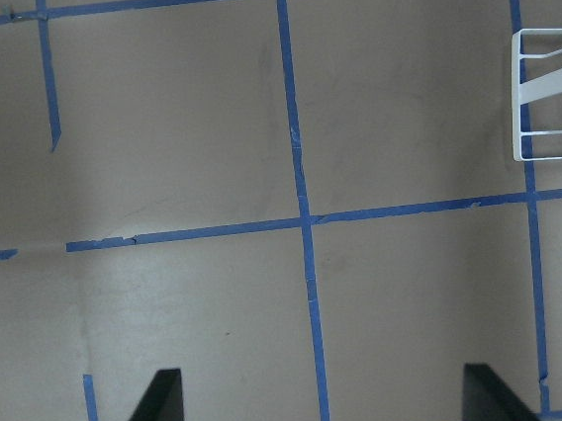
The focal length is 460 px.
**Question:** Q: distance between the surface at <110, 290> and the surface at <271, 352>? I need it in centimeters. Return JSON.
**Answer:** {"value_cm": 18.1}

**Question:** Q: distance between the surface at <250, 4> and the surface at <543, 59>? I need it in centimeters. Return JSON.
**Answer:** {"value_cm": 30.3}

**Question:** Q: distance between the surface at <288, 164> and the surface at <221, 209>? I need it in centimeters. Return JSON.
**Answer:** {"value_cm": 8.3}

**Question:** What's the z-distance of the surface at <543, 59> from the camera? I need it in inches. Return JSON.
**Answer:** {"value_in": 18.3}

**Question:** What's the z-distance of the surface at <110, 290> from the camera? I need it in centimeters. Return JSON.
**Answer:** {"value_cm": 48.2}

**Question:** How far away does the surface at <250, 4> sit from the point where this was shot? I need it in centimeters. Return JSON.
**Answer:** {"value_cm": 46.6}

